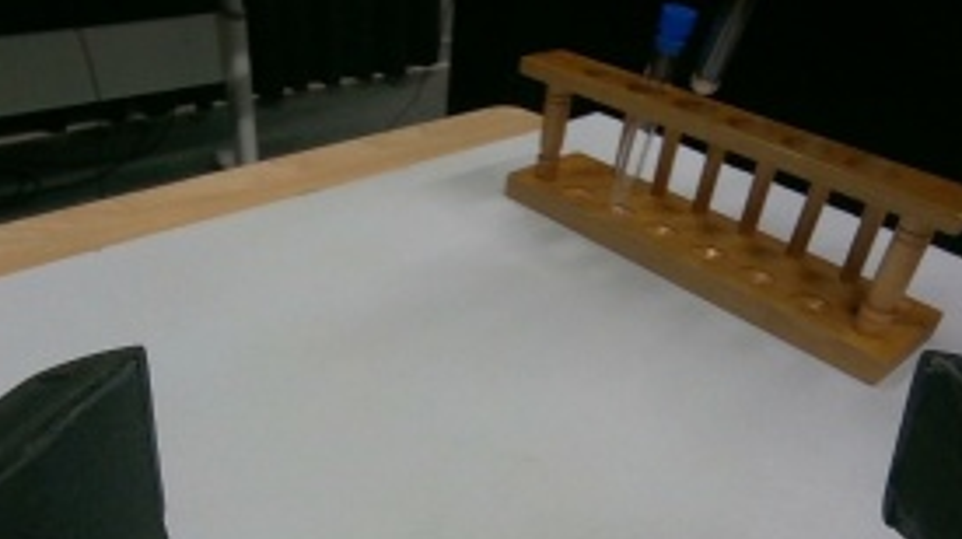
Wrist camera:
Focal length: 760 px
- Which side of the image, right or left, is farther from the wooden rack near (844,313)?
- left
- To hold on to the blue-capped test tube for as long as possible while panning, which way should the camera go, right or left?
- right
